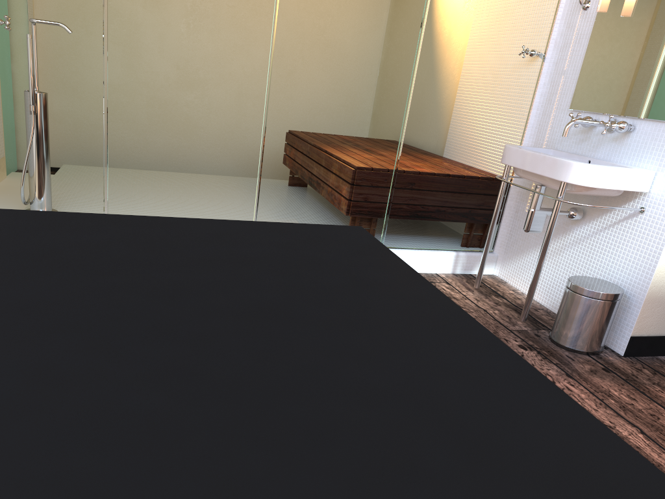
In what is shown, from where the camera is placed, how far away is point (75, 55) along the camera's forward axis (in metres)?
2.35

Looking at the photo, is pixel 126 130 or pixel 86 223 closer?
pixel 86 223

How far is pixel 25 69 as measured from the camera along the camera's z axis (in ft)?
7.62

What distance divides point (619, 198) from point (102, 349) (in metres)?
2.53

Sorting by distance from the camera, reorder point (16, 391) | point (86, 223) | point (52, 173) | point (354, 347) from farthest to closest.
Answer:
1. point (52, 173)
2. point (86, 223)
3. point (354, 347)
4. point (16, 391)

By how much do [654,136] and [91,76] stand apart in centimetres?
230

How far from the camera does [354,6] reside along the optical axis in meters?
2.59

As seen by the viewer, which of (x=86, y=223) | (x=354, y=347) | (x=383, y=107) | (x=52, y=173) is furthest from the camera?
(x=383, y=107)

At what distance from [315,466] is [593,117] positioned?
2751mm

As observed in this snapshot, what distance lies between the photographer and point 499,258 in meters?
3.26

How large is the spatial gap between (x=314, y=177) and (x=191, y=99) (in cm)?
67

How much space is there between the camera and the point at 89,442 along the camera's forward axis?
26cm

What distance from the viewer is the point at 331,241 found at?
24.5 inches

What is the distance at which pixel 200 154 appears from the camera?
8.62ft

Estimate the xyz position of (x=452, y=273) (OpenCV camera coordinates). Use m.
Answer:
(0.68, 0.01, 3.23)

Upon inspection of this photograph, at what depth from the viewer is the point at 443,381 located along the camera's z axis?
35 cm

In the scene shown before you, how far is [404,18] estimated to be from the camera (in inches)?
105

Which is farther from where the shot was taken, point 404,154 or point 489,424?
point 404,154

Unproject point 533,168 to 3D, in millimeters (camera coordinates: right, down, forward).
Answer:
(860, -444, 2463)

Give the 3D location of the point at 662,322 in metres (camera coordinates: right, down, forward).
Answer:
(1.37, 0.21, 2.39)

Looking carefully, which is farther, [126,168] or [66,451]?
[126,168]

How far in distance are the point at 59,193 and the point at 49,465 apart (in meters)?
2.56

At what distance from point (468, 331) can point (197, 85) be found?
2366 millimetres
